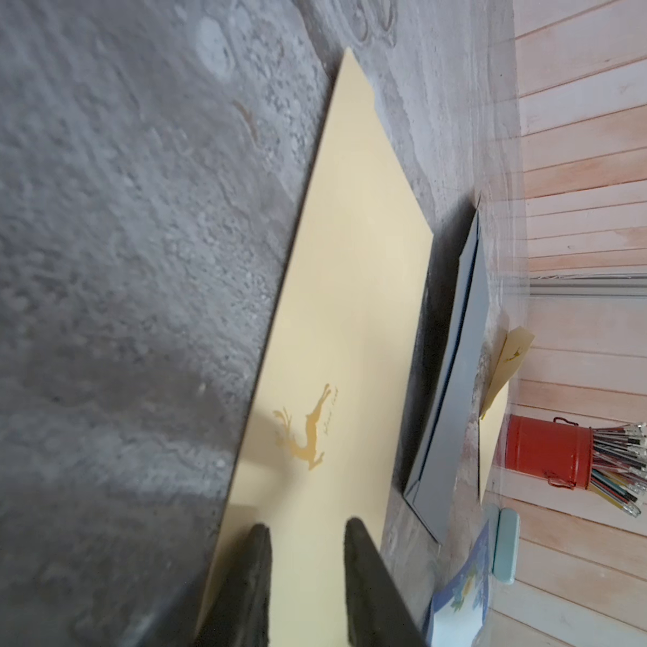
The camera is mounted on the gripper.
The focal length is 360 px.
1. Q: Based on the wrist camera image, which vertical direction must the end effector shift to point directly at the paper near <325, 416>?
Up
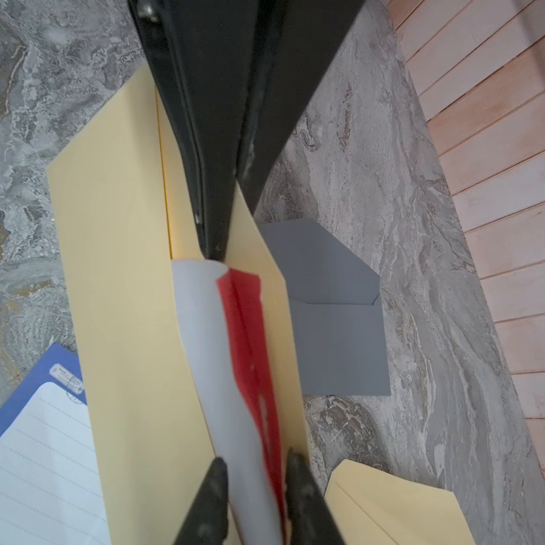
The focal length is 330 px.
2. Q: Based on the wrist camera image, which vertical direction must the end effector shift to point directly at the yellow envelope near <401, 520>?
Down
